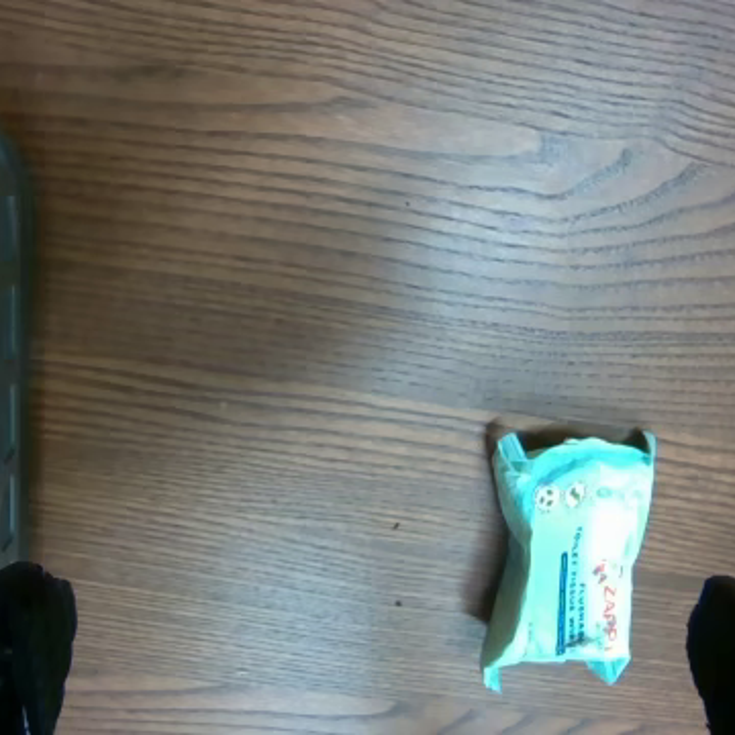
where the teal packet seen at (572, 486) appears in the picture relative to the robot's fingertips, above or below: above
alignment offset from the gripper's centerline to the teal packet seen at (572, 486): 0.086 metres to the right, then 0.099 metres down
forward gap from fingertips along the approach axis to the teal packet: 0.164 metres
